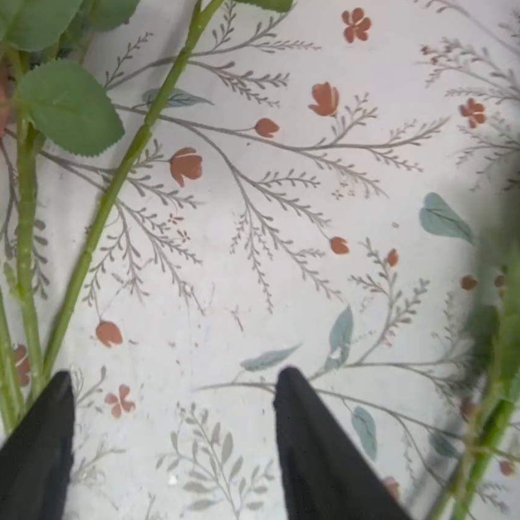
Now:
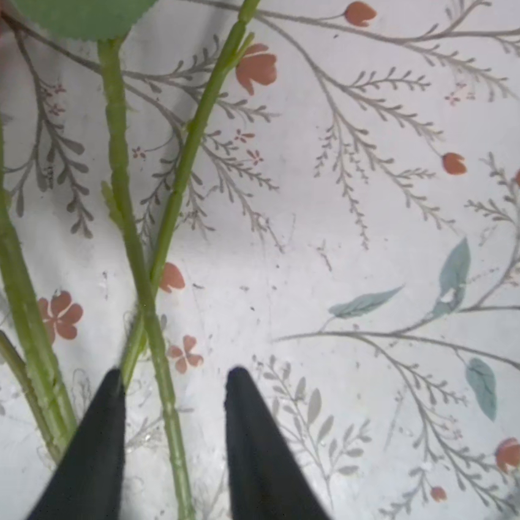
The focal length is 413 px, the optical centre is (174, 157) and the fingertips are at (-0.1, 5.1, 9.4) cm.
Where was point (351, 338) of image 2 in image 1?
[258, 388]
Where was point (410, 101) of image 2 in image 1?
[305, 195]
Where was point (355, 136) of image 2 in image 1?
[262, 222]
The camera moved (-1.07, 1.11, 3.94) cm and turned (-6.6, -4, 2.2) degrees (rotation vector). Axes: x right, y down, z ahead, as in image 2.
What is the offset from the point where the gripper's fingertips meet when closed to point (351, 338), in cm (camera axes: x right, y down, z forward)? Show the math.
Same point in image 1: (258, 388)
Lens distortion: small
Corrected for the turn = (258, 388) rotated by (6.6, 4, -2.2) degrees = (291, 329)
Parallax in x = 291 − 351 = -60 px
Pixels from centre = 291 − 174 = 117 px
Depth = (focal length × move right − pixels from centre × move ahead) ÷ parallax = (413 × (-1.07) − 117 × 3.94) ÷ (-60) = (-441.91 − 460.98) ÷ (-60) = -902.89 ÷ (-60) = 15.0 cm
Right of the camera ≈ 6.5 cm
Down from the camera ≈ 6.2 cm
Offset = (right, down, depth) − fingertips = (6.5, 6.2, 15.0) − (-0.1, 5.1, 9.4) = (6.6, 1.1, 5.6) cm
If I closed now, would that point be between the fingertips? no
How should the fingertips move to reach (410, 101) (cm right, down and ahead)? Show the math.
Same point in image 1: (305, 195)
Lens distortion: small
Corrected for the turn = (305, 195) rotated by (6.6, 4, -2.2) degrees = (338, 142)
Parallax in x = 338 − 410 = -72 px
Pixels from centre = 338 − 174 = 164 px
Depth = (focal length × move right − pixels from centre × move ahead) ÷ parallax = (413 × (-1.07) − 164 × 3.94) ÷ (-72) = (-441.91 − 646.16) ÷ (-72) = -1088.07 ÷ (-72) = 15.1 cm
Right of the camera ≈ 8.6 cm
Down from the camera ≈ -1.9 cm
Offset = (right, down, depth) − fingertips = (8.6, -1.9, 15.1) − (-0.1, 5.1, 9.4) = (8.7, -7.0, 5.7) cm
If I closed now, would that point be between the fingertips? no
